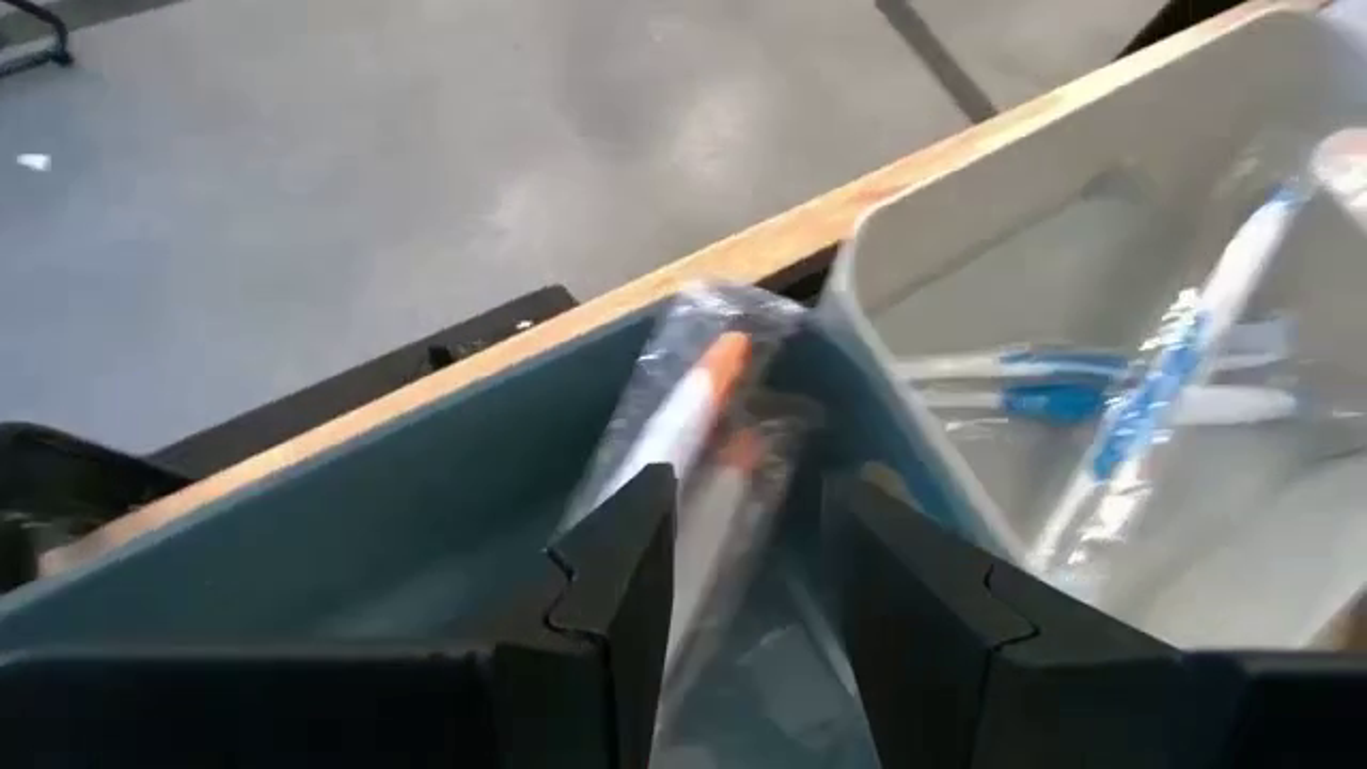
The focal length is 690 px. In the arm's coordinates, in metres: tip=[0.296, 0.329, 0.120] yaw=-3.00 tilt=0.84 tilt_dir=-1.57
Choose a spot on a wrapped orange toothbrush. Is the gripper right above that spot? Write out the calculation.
Wrapped orange toothbrush: at (695, 436)
Going straight down, the gripper lands at: (703, 576)
Offset right in the picture ~ -0.005 m
Offset up in the picture ~ 0.024 m
Picture right, in the arm's axes = (cos(yaw), sin(yaw)) = (cos(-3.00), sin(-3.00)) = (-0.990, -0.141)
Picture up, in the arm's axes = (-sin(yaw), cos(yaw)) = (0.141, -0.990)
Move = offset right * picture right + offset up * picture up = -0.005 * (-0.990, -0.141) + 0.024 * (0.141, -0.990) = (0.008, -0.023) m
New position = tip + move = (0.296, 0.329) + (0.008, -0.023) = (0.304, 0.306) m
Distance to move = sqrt(0.008**2 + (-0.023)**2) = 0.024 m
Lined up (within 0.02 m)? 0.024 >= 0.02, so no
